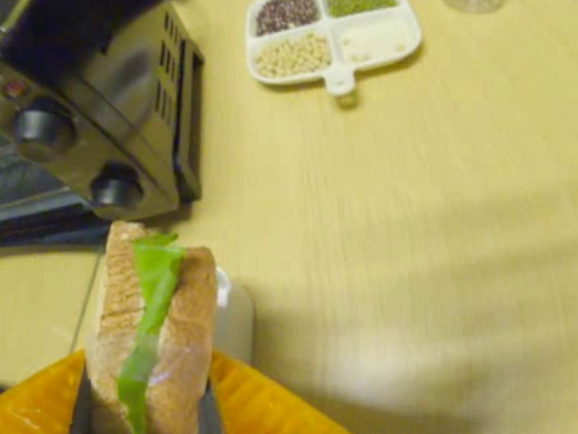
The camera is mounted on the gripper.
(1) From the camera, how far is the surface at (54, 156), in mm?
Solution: about 218 millimetres
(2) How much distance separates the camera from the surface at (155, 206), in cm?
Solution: about 29.3 centimetres
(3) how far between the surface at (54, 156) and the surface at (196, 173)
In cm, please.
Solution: about 13.7 centimetres
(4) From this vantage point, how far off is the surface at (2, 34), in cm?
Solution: about 16.1 centimetres
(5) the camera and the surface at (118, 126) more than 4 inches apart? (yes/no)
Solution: yes
